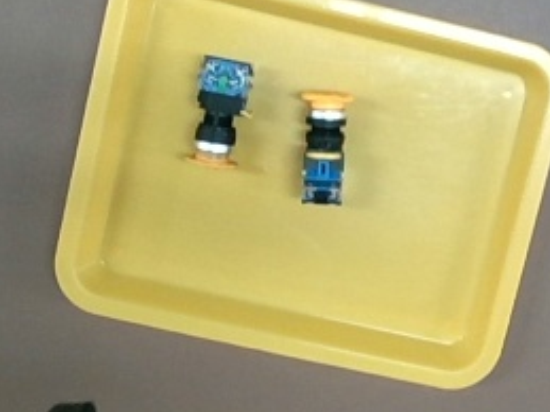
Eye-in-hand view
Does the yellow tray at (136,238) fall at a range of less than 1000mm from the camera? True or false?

true

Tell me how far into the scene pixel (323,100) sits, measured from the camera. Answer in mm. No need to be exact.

Maybe 579mm.

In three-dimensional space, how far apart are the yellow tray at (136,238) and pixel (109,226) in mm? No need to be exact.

Approximately 22mm.

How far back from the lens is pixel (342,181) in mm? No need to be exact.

It's 619mm away.

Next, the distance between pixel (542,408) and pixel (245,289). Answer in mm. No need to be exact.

249mm

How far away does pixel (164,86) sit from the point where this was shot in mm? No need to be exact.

Somewhere near 618mm.

